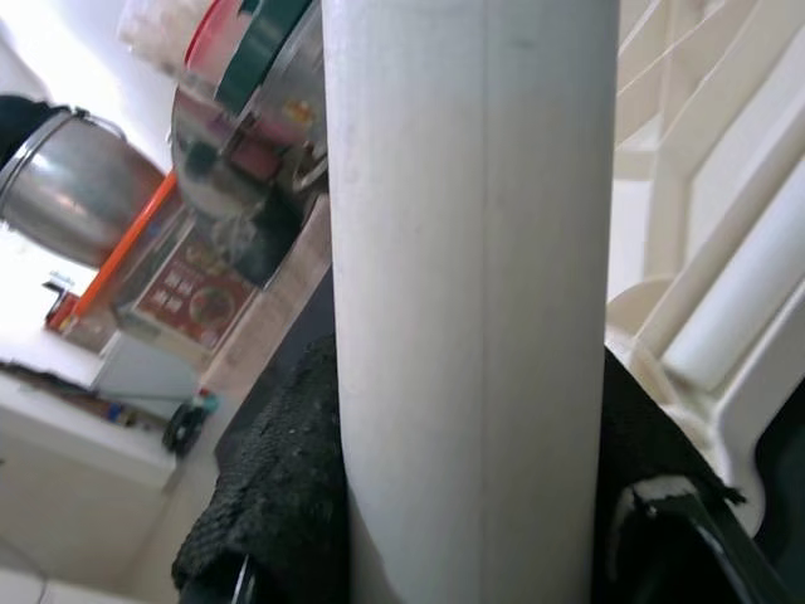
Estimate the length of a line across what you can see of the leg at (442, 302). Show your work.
Actual span ≈ 3.2 cm
Edge pixels: (335, 302), (604, 302)
Span in pixels = 604 - 335 = 269 px
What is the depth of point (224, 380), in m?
1.05
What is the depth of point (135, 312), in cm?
100.1
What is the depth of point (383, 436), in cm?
5.7
